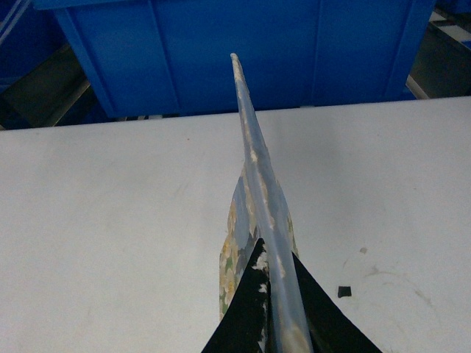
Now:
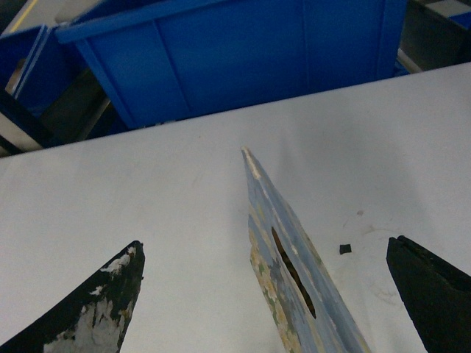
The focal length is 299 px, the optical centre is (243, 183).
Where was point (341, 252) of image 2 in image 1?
[339, 295]
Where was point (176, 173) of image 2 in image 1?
[157, 178]
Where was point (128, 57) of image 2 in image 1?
[115, 38]
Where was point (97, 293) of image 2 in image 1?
on the gripper
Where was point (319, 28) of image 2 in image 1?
[333, 36]
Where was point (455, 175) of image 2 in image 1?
[467, 218]
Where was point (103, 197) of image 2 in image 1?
[68, 196]
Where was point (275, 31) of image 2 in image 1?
[285, 32]
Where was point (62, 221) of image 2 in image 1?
[15, 220]
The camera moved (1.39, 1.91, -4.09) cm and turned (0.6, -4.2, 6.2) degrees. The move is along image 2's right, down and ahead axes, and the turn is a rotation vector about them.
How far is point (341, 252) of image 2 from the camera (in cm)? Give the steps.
Match in image 1: (339, 295)
Lens distortion: small
With the camera's turn undone = (339, 295) rotated by (-0.6, 4.2, -6.2) degrees = (376, 289)
Disparity in y = 289 − 252 = 37 px
Pixels from centre = 289 − 183 = 106 px
Depth = (focal length × move down − pixels from centre × move ahead) ÷ disparity = (299 × 1.91 − 106 × (-4.09)) ÷ 37 = (571.09 − (-433.54)) ÷ 37 = 1004.63 ÷ 37 = 27.2 cm
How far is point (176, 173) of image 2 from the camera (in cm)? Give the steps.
Match in image 1: (157, 178)
Lens distortion: small
With the camera's turn undone = (157, 178) rotated by (-0.6, 4.2, -6.2) degrees = (180, 189)
Disparity in y = 189 − 173 = 16 px
Pixels from centre = 189 − 183 = 6 px
Depth = (focal length × move down − pixels from centre × move ahead) ÷ disparity = (299 × 1.91 − 6 × (-4.09)) ÷ 16 = (571.09 − (-24.54)) ÷ 16 = 595.63 ÷ 16 = 37.2 cm
